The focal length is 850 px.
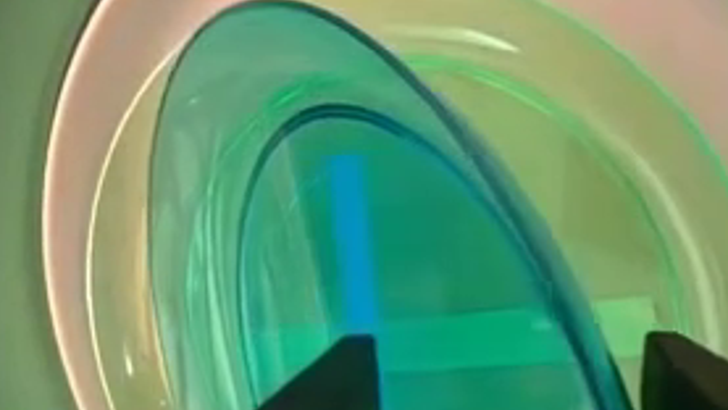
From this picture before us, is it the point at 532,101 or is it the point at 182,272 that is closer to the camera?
the point at 532,101

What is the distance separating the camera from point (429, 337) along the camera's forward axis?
0.154m

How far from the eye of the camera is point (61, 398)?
0.764 feet

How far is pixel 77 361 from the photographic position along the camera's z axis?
0.213 m

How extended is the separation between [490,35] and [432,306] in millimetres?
52

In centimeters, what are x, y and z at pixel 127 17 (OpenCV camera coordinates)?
(-5.1, -4.0, 19.0)

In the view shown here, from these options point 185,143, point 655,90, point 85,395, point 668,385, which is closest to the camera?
point 668,385

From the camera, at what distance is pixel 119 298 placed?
21.0 cm

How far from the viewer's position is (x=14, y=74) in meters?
0.218

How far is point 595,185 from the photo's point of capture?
0.159 m

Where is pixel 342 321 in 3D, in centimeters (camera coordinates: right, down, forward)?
(-0.4, 2.2, 16.0)

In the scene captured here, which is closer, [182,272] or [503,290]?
[503,290]

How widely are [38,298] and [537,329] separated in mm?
145

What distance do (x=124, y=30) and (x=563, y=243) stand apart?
0.105 m

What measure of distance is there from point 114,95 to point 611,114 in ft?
0.365

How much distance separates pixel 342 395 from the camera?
0.084 metres

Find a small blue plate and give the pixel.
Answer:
(400, 382)

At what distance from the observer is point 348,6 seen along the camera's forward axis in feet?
0.568
